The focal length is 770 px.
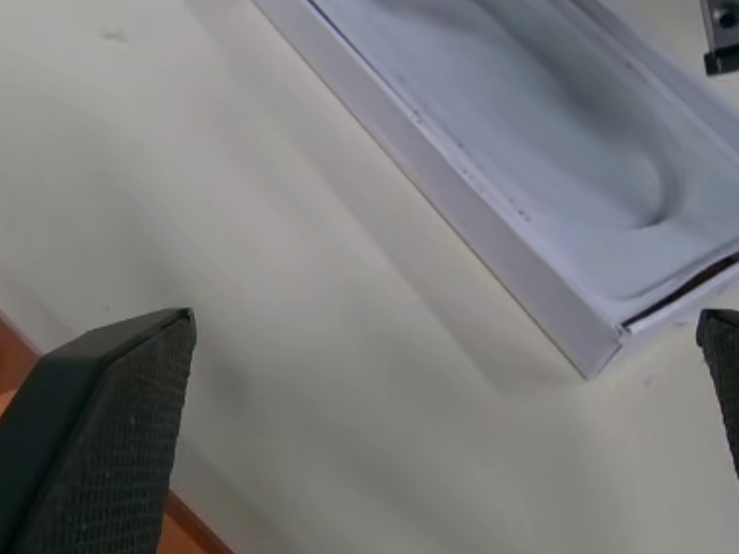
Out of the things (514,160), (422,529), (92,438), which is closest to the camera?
(92,438)

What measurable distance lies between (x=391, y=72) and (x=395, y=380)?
0.096 meters

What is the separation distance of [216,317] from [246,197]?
40mm

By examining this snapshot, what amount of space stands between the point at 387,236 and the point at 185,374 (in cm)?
11.5

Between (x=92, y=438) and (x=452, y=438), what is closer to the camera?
(x=92, y=438)

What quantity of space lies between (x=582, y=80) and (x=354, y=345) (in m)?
0.118

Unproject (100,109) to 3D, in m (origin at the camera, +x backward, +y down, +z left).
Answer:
(-0.227, -0.050, 0.080)

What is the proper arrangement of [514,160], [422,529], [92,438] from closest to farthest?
[92,438]
[422,529]
[514,160]

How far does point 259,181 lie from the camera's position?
0.217 meters

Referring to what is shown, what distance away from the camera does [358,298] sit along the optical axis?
0.646 feet

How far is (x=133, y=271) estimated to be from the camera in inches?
7.64

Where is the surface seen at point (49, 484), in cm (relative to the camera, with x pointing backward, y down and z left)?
(-6.2, 1.7, 2.6)

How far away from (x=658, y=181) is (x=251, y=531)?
5.77 inches

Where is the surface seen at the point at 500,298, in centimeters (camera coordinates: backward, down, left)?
(-20.2, 0.6, -3.4)

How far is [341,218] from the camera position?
0.212 m

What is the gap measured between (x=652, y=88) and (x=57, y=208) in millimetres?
179

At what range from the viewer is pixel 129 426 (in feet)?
0.259

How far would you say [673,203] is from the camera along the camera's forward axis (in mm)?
213

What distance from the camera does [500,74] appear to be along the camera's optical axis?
0.238 meters

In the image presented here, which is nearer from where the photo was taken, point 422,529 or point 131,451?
point 131,451

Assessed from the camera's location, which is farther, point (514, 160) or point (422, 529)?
point (514, 160)

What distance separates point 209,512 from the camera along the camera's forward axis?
0.159 meters

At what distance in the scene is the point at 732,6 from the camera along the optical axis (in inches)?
7.12
